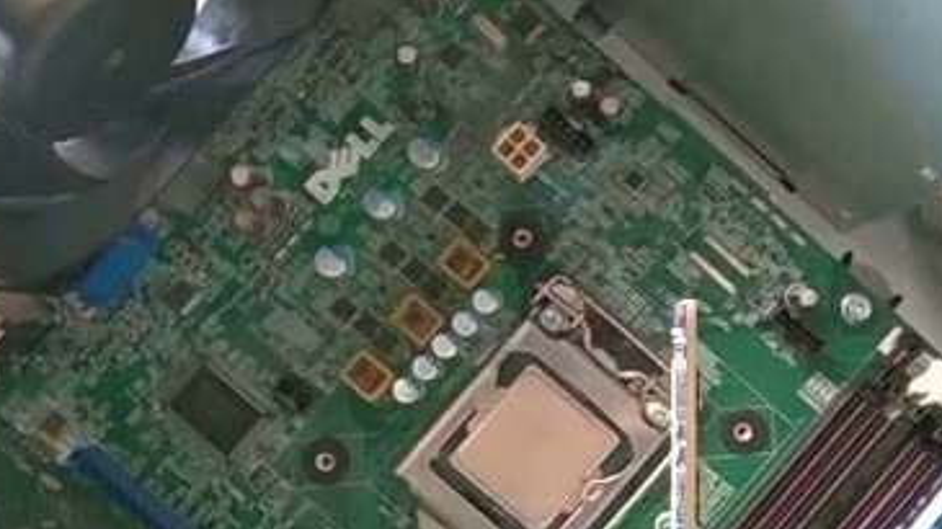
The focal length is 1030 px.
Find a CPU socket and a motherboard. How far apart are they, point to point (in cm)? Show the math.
CPU socket: pixel (548, 442), depth ~ 25.8 cm
Motherboard: pixel (300, 494), depth ~ 26.1 cm
Gap in the image plane ~ 6.5 cm
Depth gap = 26.1 - 25.8 = 0.3 cm
Total distance = sqrt(gap in the image plane**2 + depth gap**2) = sqrt(6.5**2 + 0.3**2) = 6.5 cm
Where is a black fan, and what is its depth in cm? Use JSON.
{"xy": [9, 107], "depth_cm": 15.2}
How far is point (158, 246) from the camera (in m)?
0.258
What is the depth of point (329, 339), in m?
0.261
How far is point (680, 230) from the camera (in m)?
0.267
